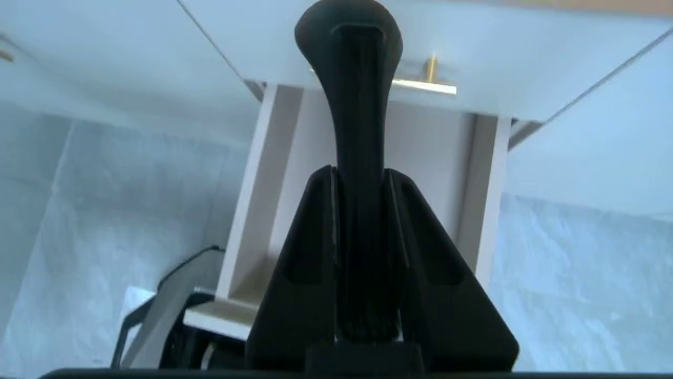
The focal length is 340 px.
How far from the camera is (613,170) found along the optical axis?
600 mm

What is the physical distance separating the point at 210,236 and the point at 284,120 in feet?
2.188

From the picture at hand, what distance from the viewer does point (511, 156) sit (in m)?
0.614

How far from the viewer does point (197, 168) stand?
3.740 ft

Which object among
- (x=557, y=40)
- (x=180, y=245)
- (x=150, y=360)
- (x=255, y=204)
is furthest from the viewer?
(x=180, y=245)

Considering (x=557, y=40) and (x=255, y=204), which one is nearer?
(x=557, y=40)

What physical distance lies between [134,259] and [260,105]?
2.772 feet

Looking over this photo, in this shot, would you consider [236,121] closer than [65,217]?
Yes

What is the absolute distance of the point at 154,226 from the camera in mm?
1127

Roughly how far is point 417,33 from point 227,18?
0.185 metres

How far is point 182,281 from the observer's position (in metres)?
0.791

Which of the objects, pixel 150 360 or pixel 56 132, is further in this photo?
pixel 56 132

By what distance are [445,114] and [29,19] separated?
0.636 m

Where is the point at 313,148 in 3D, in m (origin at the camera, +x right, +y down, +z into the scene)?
(-0.041, -0.075, 0.656)

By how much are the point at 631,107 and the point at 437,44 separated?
0.242m

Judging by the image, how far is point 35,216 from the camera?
3.628ft

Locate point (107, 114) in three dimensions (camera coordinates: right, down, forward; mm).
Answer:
(-593, -193, 890)

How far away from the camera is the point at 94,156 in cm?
117.2

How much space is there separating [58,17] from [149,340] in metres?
0.650

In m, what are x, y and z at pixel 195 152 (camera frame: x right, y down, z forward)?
(-0.469, -0.122, 1.146)

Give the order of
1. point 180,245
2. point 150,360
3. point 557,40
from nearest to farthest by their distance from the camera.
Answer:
point 557,40 → point 150,360 → point 180,245

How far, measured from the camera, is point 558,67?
1.064 ft

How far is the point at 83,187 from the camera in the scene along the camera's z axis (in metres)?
1.161
